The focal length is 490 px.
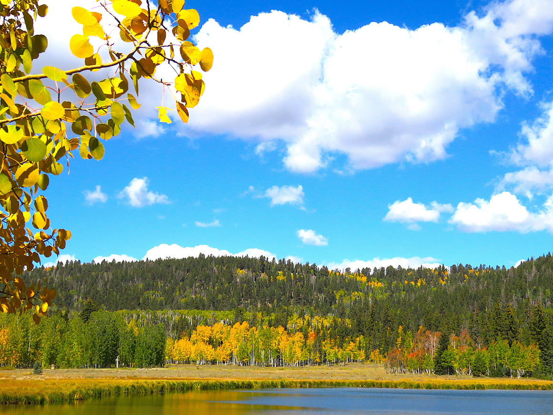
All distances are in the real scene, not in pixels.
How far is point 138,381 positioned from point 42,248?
3019 inches

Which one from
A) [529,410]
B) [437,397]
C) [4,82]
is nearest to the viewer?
[4,82]

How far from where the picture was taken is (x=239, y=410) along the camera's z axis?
171 feet

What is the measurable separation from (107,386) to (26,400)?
13.0m

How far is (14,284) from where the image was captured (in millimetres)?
3326

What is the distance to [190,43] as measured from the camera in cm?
209

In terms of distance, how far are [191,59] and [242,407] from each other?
188 ft

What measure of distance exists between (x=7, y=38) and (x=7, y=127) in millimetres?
1424

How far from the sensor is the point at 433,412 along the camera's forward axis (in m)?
52.4

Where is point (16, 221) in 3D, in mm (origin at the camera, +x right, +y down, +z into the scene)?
(-1480, 77, 2845)

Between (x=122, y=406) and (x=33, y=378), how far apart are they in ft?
110

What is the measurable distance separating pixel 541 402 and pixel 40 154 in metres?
78.6

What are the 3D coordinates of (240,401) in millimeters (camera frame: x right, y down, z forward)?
(-4539, 24597, 62283)

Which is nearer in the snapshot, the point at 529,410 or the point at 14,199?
the point at 14,199

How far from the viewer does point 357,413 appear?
166 feet

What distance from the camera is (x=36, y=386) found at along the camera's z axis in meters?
57.0

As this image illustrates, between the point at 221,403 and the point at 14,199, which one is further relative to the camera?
the point at 221,403

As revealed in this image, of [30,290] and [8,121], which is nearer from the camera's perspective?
[8,121]

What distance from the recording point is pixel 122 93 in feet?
7.08

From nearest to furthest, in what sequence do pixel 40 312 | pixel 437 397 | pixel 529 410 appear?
pixel 40 312 → pixel 529 410 → pixel 437 397

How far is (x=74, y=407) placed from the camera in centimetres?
5084

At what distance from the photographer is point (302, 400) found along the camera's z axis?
66.7 m

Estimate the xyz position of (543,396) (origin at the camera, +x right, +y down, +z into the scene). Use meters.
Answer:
(42.95, 30.42, 77.54)
